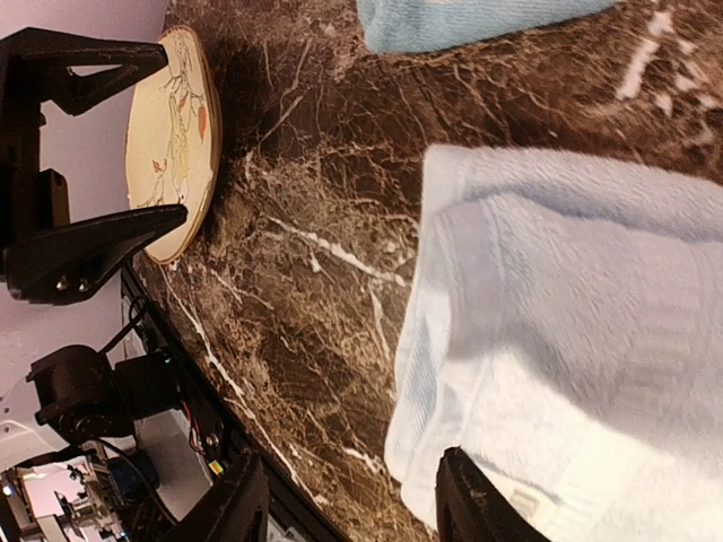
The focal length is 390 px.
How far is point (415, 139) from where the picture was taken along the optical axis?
0.158m

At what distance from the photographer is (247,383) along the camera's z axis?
11.14 inches

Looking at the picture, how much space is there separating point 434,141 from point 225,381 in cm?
25.8

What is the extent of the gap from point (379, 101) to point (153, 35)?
0.348 metres

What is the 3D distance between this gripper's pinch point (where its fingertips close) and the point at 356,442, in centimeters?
12.7

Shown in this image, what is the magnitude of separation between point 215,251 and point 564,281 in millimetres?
245

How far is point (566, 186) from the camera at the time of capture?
0.104 m

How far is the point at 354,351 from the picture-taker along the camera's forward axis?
20.1cm

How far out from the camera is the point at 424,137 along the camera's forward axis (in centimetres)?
15.5

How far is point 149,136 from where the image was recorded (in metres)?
0.322

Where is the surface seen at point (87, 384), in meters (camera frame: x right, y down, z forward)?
(-0.230, 0.098, 0.275)

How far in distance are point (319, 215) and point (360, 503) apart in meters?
0.181

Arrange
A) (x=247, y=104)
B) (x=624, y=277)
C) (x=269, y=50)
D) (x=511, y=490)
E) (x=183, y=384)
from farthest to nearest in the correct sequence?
(x=183, y=384) > (x=247, y=104) > (x=269, y=50) > (x=511, y=490) > (x=624, y=277)

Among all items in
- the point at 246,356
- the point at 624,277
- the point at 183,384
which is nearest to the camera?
the point at 624,277

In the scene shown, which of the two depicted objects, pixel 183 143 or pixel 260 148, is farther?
pixel 183 143

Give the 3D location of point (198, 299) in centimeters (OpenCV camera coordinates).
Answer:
(-13.3, 2.4, 31.8)

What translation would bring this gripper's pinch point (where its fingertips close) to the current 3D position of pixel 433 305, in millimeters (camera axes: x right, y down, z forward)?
(31, -39, 53)

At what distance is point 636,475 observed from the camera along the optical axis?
0.340 ft

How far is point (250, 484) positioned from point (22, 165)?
0.568 ft

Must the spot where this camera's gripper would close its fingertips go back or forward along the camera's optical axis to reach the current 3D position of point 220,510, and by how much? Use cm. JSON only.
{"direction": "back", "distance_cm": 3.0}

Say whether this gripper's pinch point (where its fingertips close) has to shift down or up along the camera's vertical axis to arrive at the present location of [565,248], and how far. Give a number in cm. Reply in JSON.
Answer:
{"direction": "up", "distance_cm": 5.9}

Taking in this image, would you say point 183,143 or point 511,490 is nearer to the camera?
point 511,490

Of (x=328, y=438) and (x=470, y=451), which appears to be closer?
(x=470, y=451)

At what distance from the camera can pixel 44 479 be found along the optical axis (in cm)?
209.5

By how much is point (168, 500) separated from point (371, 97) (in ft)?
2.436

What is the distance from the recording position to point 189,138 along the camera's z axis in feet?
0.889

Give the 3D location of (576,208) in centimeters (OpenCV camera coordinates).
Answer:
(6.9, -2.0, 10.4)
